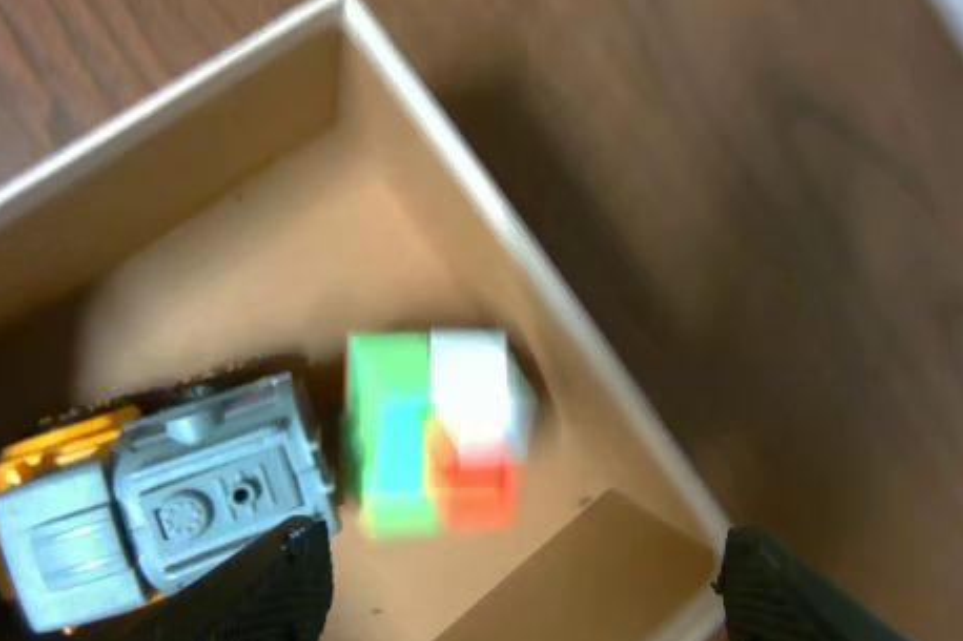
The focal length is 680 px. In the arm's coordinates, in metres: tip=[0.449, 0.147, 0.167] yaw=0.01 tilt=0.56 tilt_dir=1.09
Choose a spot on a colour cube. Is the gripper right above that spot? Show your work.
Colour cube: pixel (440, 404)
Going straight down, the gripper lands at: (411, 460)
Gap right in the picture ≈ 0.009 m
Gap up in the picture ≈ 0.017 m
Picture right, in the arm's axes = (cos(yaw), sin(yaw)) = (cos(0.01), sin(0.01)) = (1.000, 0.010)
Picture up, in the arm's axes = (-sin(yaw), cos(yaw)) = (-0.010, 1.000)
Move = gap right × picture right + gap up × picture up = 0.009 × (1.000, 0.010) + 0.017 × (-0.010, 1.000) = (0.009, 0.017) m
Target = tip + move = (0.449, 0.147) + (0.009, 0.017) = (0.458, 0.164) m
Length of the move = √(0.009² + 0.017²) = 0.019 m
Lined up (within 0.02 m)? 0.019 < 0.02, so yes
